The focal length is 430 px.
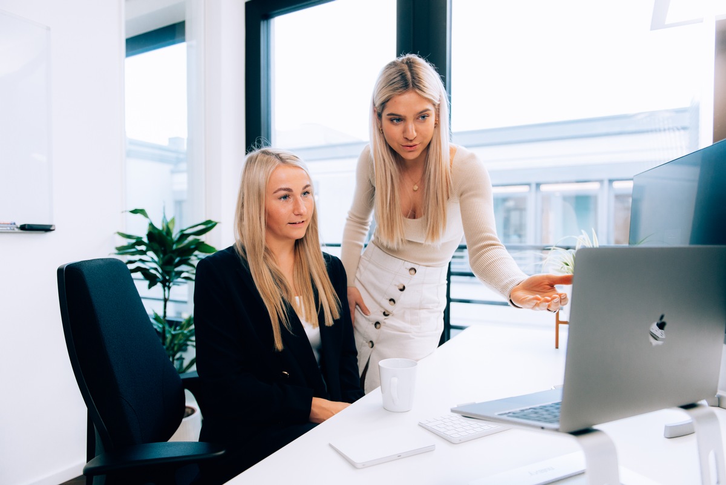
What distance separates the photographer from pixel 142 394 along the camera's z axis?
0.93 meters

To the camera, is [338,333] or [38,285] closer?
[338,333]

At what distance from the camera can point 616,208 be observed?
2350 mm

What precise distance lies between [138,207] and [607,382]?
8.32ft

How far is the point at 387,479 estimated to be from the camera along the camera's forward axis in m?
0.63

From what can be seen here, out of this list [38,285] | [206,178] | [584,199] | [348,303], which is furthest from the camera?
[206,178]

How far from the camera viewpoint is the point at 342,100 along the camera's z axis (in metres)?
2.67

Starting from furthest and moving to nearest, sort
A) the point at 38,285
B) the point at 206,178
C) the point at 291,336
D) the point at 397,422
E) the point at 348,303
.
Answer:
the point at 206,178
the point at 38,285
the point at 348,303
the point at 291,336
the point at 397,422

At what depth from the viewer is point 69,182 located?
2062mm

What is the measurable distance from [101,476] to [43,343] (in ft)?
4.75

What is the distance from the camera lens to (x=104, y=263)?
958 mm

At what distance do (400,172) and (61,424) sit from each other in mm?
2000

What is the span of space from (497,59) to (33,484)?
118 inches

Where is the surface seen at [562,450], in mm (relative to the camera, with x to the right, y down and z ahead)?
(346, 360, 740)

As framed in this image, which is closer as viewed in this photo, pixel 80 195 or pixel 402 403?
pixel 402 403

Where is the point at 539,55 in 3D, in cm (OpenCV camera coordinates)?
(89, -94, 214)

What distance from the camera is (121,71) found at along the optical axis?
229 cm

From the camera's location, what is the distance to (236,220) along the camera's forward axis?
52.6 inches

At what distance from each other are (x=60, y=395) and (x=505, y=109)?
262 cm

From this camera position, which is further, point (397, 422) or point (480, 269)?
point (480, 269)

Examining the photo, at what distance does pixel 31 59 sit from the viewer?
1.91m

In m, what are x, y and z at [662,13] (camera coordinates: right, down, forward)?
(0.97, -0.74, 1.38)

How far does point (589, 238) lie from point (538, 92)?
0.91 metres
